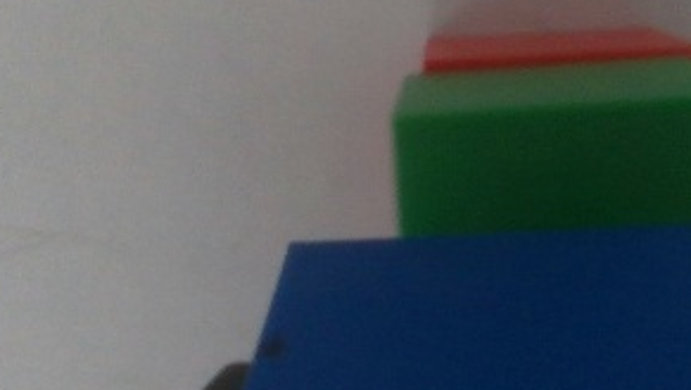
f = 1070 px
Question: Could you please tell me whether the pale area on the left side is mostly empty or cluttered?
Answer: Mostly empty.

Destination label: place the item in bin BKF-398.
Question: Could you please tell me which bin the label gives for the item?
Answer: The label gives bin BKF-398.

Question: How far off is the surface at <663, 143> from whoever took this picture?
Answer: 18.3 centimetres

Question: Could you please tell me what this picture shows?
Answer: It shows a blurry close-up of blue, green and red blocks against a pale grey-white background.

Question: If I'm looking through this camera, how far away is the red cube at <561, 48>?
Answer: 21.6 centimetres

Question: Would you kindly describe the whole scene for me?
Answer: Three block-like objects in blue, green and red are grouped on the right side of the view, with the blue one nearest the camera. The rest of the view is a plain, pale surface. A small part of something dark can be seen at the bottom edge, and the image is rather blurry.

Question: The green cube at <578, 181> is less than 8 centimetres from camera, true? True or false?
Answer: false

